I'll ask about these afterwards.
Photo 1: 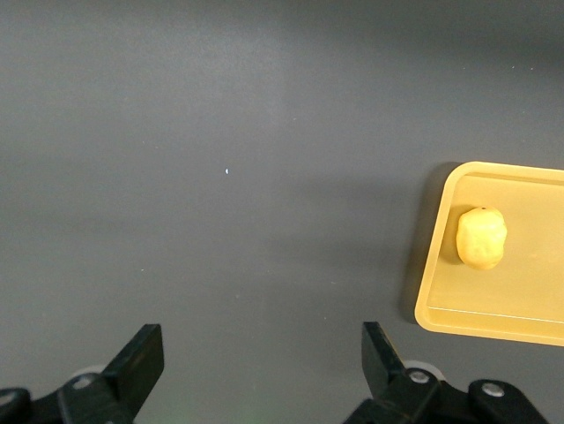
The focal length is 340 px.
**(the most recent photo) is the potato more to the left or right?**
Right

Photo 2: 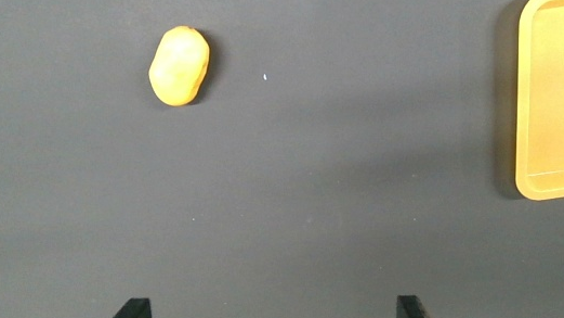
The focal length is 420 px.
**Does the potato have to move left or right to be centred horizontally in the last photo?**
Right

